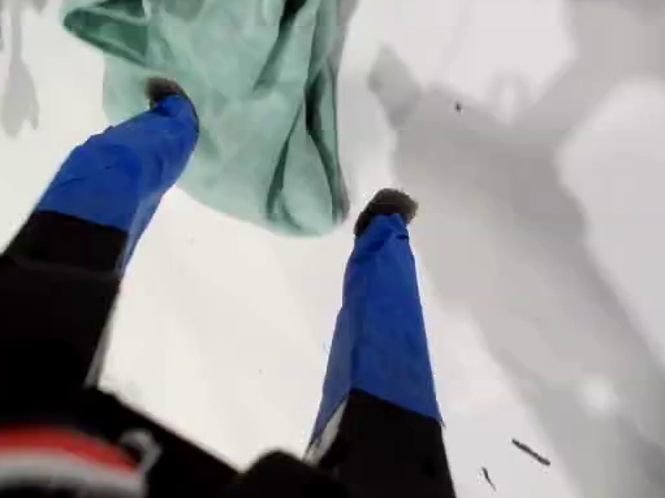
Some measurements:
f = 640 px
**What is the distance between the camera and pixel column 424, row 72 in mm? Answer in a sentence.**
From the viewpoint of this photo, pixel column 424, row 72 is 233 mm away.

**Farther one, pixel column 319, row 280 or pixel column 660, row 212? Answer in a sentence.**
Checking pixel column 319, row 280 against pixel column 660, row 212, the farther from the camera turns out to be pixel column 319, row 280.

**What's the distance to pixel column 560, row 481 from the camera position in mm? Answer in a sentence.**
The z-distance from the camera to pixel column 560, row 481 is 241 mm.

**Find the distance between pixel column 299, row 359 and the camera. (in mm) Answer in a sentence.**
From where the picture was taken, pixel column 299, row 359 is about 326 mm away.

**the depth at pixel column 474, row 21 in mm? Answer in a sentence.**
The camera sees pixel column 474, row 21 at a depth of 214 mm.

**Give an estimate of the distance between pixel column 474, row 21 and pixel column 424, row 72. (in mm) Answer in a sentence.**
A straight line from pixel column 474, row 21 to pixel column 424, row 72 would be 26 mm long.

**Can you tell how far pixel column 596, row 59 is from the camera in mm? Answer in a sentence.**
Looking through the camera, pixel column 596, row 59 is about 193 mm away.

